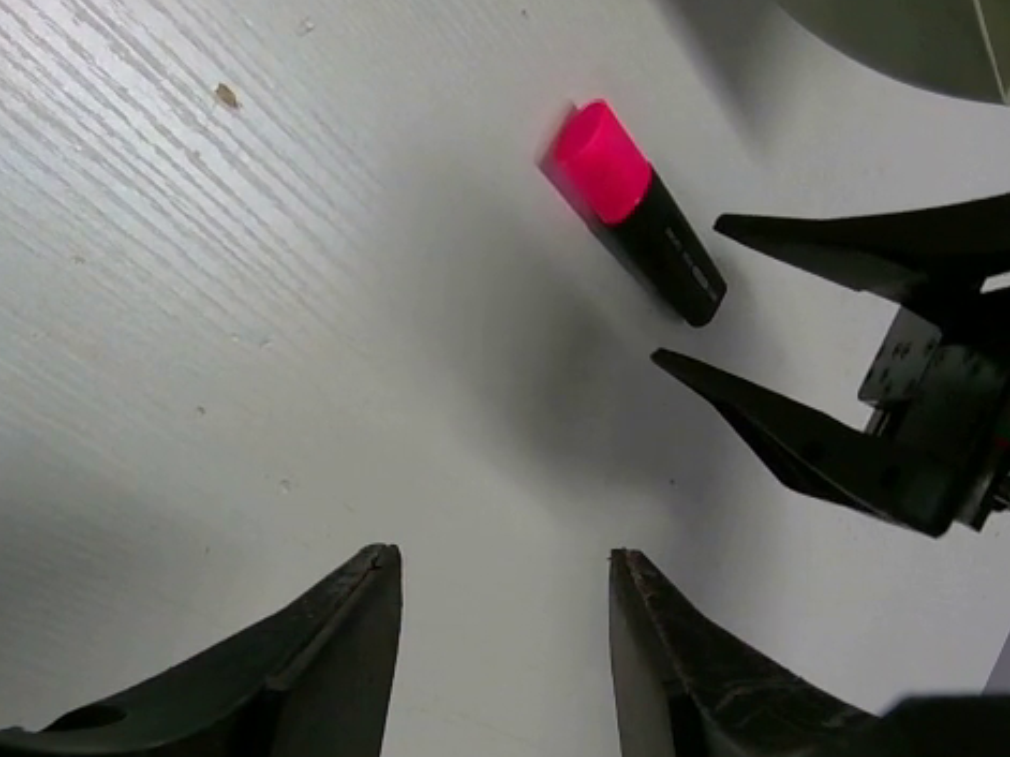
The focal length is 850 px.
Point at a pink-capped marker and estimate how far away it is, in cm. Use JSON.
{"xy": [595, 153], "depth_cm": 27.4}
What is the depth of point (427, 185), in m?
0.252
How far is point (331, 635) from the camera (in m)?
0.103
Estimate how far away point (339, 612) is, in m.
0.109
